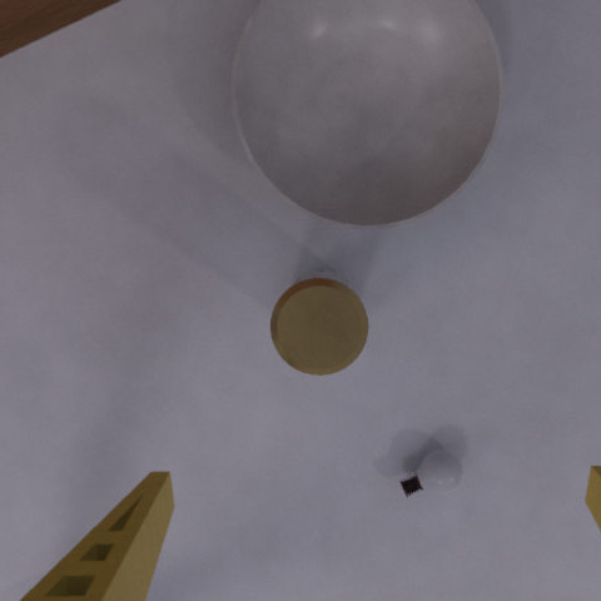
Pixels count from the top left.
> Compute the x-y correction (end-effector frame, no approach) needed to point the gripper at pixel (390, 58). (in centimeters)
The move is 3.4 cm to the right and 10.3 cm up.
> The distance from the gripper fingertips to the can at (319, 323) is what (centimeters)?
approx 18.3 cm
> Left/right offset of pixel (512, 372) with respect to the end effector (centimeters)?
Best guess: 13.1 cm to the right.
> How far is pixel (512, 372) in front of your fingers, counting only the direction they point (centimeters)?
Around 29.5 cm forward.
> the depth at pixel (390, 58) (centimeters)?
Close to 41.5 cm.
